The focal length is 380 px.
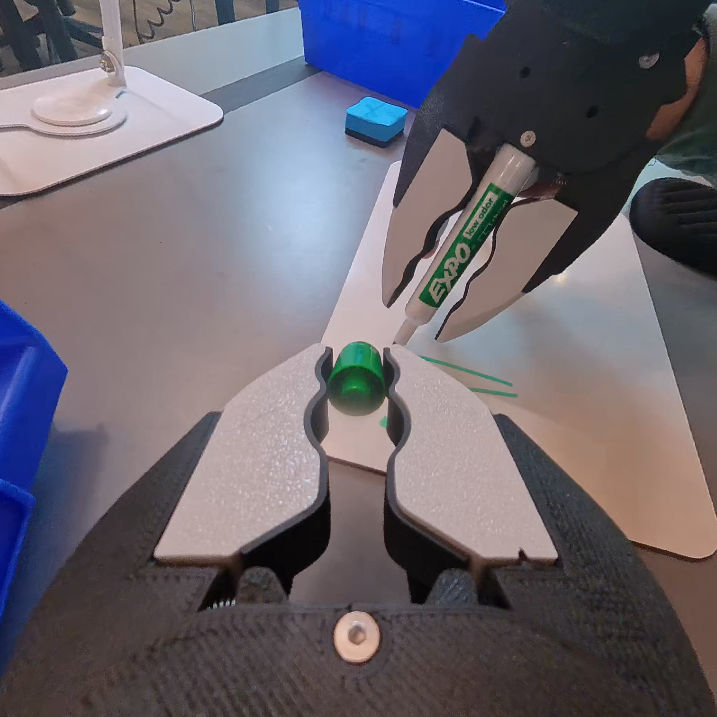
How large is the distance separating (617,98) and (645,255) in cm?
24.4

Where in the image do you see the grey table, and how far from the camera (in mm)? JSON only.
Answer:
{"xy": [175, 265], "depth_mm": 266}

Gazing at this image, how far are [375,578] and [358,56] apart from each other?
547mm

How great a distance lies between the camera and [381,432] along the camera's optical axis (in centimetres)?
20.5

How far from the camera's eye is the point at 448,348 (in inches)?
9.73

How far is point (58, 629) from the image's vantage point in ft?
0.17

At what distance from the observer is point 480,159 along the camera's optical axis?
19.0 cm

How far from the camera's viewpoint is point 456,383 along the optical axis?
0.11 meters

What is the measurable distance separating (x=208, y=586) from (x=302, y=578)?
0.390 feet

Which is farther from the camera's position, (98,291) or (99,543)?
(98,291)

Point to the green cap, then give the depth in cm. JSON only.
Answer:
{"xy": [355, 381], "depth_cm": 11.3}

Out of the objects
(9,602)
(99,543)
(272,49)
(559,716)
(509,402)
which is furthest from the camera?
(272,49)

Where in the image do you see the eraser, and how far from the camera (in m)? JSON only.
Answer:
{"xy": [376, 117], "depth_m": 0.396}

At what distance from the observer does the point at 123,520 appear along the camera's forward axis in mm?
67

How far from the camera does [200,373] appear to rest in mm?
217

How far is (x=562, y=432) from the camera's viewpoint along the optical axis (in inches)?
8.56

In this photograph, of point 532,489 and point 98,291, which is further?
point 98,291

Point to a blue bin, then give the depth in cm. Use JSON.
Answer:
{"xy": [396, 19], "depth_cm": 41.9}

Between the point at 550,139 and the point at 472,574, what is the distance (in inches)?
6.69

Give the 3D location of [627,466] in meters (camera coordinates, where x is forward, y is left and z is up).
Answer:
(0.209, -0.150, -0.061)

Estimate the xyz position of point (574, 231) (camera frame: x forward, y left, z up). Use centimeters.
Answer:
(17.2, -9.6, 5.5)
